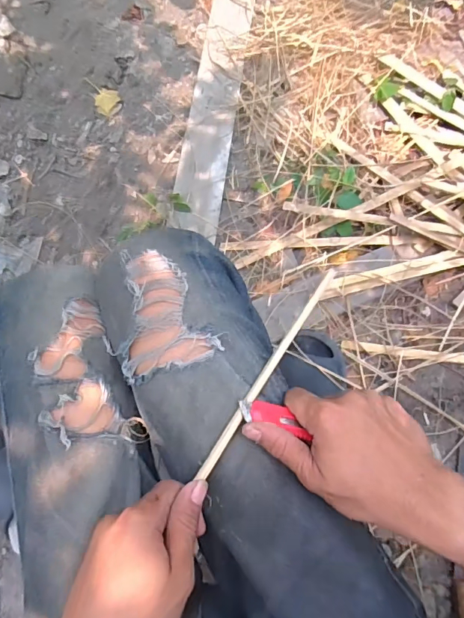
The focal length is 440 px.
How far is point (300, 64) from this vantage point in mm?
1059

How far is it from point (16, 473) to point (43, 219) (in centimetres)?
69.0

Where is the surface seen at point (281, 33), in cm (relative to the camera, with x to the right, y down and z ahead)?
(11.9, -67.1, 107.9)

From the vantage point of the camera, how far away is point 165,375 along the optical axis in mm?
363

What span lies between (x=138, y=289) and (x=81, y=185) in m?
0.710

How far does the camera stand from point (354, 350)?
0.831 m

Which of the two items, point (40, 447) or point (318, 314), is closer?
point (40, 447)

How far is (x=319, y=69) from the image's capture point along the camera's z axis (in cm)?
103.2

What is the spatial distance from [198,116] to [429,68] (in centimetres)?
55.8

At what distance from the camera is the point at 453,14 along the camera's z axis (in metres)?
1.143

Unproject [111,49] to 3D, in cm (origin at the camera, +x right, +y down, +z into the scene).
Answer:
(-28.4, -61.4, 105.1)

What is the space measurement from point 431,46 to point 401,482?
45.60 inches

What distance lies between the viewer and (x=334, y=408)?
1.077 feet

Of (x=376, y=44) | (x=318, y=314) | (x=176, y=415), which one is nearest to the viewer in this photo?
(x=176, y=415)

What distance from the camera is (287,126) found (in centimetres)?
101.4

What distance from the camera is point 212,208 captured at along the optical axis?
947mm

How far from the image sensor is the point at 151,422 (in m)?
0.383

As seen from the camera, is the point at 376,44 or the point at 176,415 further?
the point at 376,44

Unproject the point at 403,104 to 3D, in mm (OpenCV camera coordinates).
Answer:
(398, -475, 1029)

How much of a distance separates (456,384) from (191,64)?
93.8 centimetres

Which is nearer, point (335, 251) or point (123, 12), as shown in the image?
point (335, 251)

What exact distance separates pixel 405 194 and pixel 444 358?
34.9cm

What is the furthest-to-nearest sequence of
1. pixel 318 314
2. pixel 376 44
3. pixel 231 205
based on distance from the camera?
1. pixel 376 44
2. pixel 231 205
3. pixel 318 314
